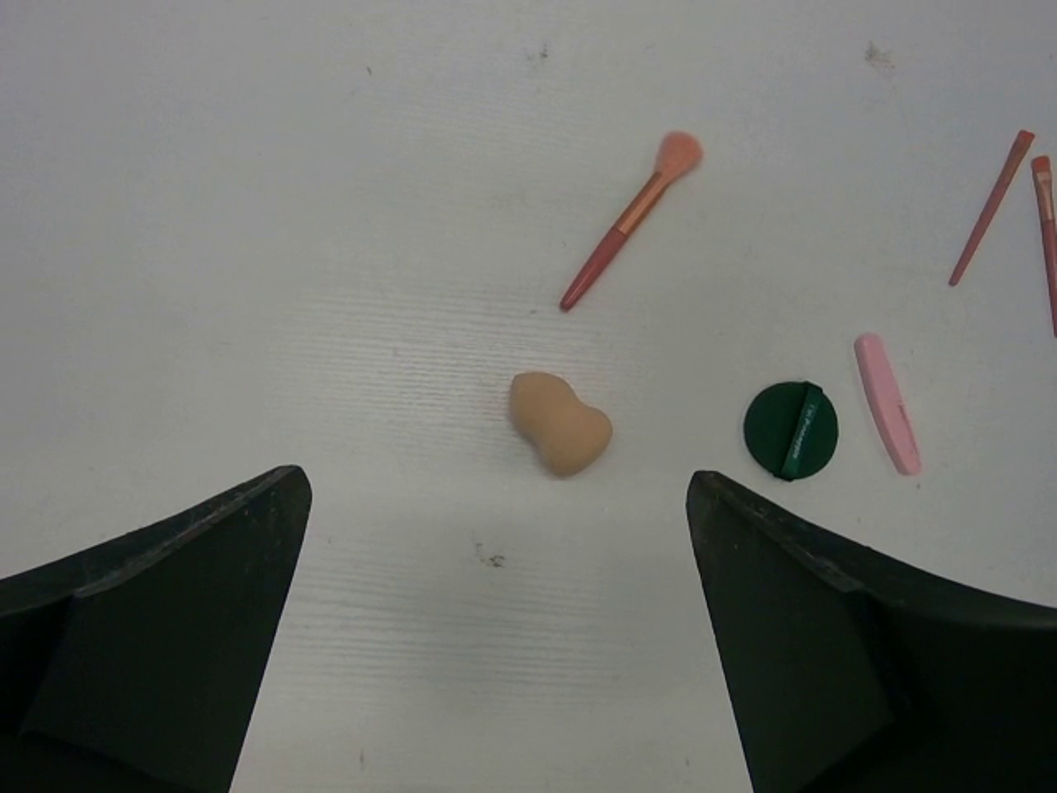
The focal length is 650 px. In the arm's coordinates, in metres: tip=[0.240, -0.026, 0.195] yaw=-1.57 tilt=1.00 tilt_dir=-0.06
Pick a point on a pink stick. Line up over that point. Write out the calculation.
Pink stick: pixel (887, 423)
Where the gripper would land: (479, 479)
Error right in the image ~ 0.218 m
Error up in the image ~ 0.031 m
Image right, in the arm's axes = (cos(yaw), sin(yaw)) = (cos(-1.57), sin(-1.57)) = (0.001, -1.000)
Image up, in the arm's axes = (-sin(yaw), cos(yaw)) = (1.000, 0.001)
Move = error right * image right + error up * image up = 0.218 * (0.001, -1.000) + 0.031 * (1.000, 0.001) = (0.031, -0.218) m
New position = tip + move = (0.240, -0.026) + (0.031, -0.218) = (0.271, -0.244) m
Distance to move = sqrt(0.031**2 + (-0.218)**2) = 0.220 m
Lined up to begin with (within 0.02 m)? 0.220 >= 0.02, so no
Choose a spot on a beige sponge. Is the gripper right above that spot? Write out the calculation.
Beige sponge: pixel (560, 423)
Where the gripper would land: (479, 479)
Error right in the image ~ 0.038 m
Error up in the image ~ 0.027 m
Image right, in the arm's axes = (cos(yaw), sin(yaw)) = (cos(-1.57), sin(-1.57)) = (0.001, -1.000)
Image up, in the arm's axes = (-sin(yaw), cos(yaw)) = (1.000, 0.001)
Move = error right * image right + error up * image up = 0.038 * (0.001, -1.000) + 0.027 * (1.000, 0.001) = (0.027, -0.038) m
New position = tip + move = (0.240, -0.026) + (0.027, -0.038) = (0.267, -0.064) m
Distance to move = sqrt(0.027**2 + (-0.038)**2) = 0.047 m
Lined up (within 0.02 m)? 0.047 >= 0.02, so no
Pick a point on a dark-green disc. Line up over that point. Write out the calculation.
Dark-green disc: pixel (791, 430)
Where the gripper would land: (479, 479)
Error right in the image ~ 0.164 m
Error up in the image ~ 0.027 m
Image right, in the arm's axes = (cos(yaw), sin(yaw)) = (cos(-1.57), sin(-1.57)) = (0.001, -1.000)
Image up, in the arm's axes = (-sin(yaw), cos(yaw)) = (1.000, 0.001)
Move = error right * image right + error up * image up = 0.164 * (0.001, -1.000) + 0.027 * (1.000, 0.001) = (0.027, -0.164) m
New position = tip + move = (0.240, -0.026) + (0.027, -0.164) = (0.267, -0.190) m
Distance to move = sqrt(0.027**2 + (-0.164)**2) = 0.166 m
Lined up to begin with (within 0.02 m)? 0.166 >= 0.02, so no
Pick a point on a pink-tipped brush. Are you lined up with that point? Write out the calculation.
Pink-tipped brush: pixel (628, 220)
Where the gripper would land: (479, 479)
Error right in the image ~ 0.077 m
Error up in the image ~ 0.136 m
Image right, in the arm's axes = (cos(yaw), sin(yaw)) = (cos(-1.57), sin(-1.57)) = (0.001, -1.000)
Image up, in the arm's axes = (-sin(yaw), cos(yaw)) = (1.000, 0.001)
Move = error right * image right + error up * image up = 0.077 * (0.001, -1.000) + 0.136 * (1.000, 0.001) = (0.136, -0.077) m
New position = tip + move = (0.240, -0.026) + (0.136, -0.077) = (0.376, -0.103) m
Distance to move = sqrt(0.136**2 + (-0.077)**2) = 0.156 m
Lined up (within 0.02 m)? 0.156 >= 0.02, so no
